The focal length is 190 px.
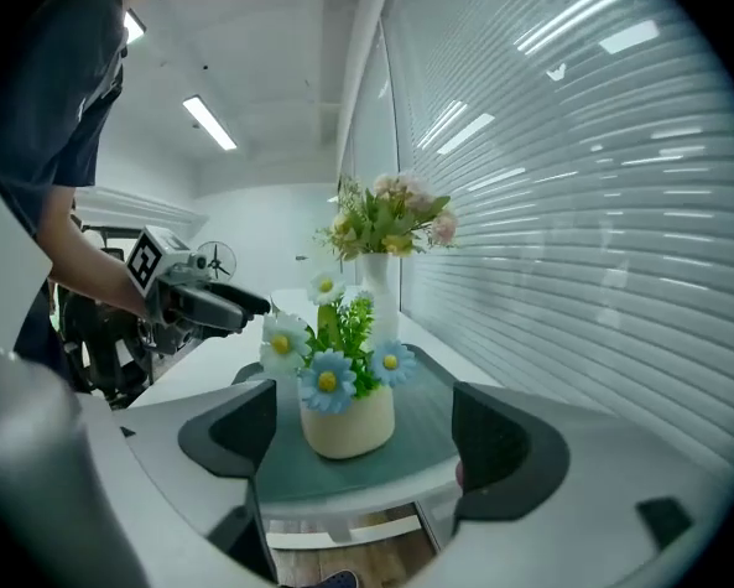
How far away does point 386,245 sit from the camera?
30.9cm

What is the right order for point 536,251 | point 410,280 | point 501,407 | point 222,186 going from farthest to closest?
1. point 222,186
2. point 410,280
3. point 536,251
4. point 501,407

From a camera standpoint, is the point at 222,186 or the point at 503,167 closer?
the point at 503,167

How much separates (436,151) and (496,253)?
33.4 centimetres

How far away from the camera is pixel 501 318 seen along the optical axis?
283 millimetres

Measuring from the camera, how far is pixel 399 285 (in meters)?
0.710

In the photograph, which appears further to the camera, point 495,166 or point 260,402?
point 495,166

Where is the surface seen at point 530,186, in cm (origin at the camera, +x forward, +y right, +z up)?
(19.6, 24.1, 15.6)

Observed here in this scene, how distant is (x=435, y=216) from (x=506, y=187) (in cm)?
13.5

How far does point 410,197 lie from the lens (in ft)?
0.921

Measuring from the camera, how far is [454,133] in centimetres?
31.9

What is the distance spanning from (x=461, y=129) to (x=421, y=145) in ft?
0.652

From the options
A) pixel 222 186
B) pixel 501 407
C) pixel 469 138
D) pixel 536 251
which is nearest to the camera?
pixel 501 407

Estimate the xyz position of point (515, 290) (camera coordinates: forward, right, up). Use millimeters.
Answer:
(253, 238, 4)

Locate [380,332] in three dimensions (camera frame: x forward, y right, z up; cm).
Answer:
(36.3, 2.7, -7.6)

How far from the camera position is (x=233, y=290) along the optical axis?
0.189 m

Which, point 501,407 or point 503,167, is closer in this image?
point 501,407

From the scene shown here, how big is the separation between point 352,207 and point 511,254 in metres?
0.277

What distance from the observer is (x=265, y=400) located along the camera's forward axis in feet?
0.221

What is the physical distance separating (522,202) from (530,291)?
13.6cm

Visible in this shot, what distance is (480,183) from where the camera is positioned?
29.2 centimetres

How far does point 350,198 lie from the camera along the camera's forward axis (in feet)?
0.945

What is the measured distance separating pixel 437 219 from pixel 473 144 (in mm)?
205
